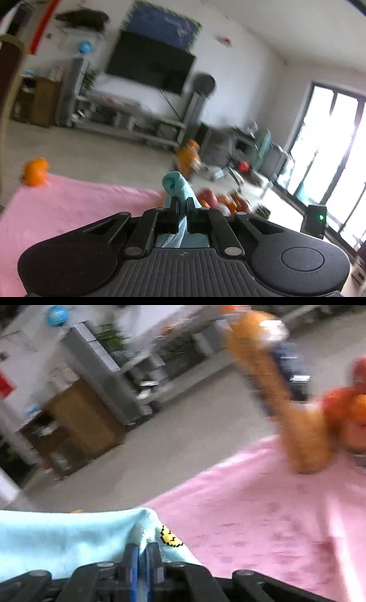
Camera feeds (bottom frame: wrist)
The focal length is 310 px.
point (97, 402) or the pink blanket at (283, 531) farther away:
point (97, 402)
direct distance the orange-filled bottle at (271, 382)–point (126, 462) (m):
1.75
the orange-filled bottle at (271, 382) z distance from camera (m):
0.39
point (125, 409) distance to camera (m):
2.39
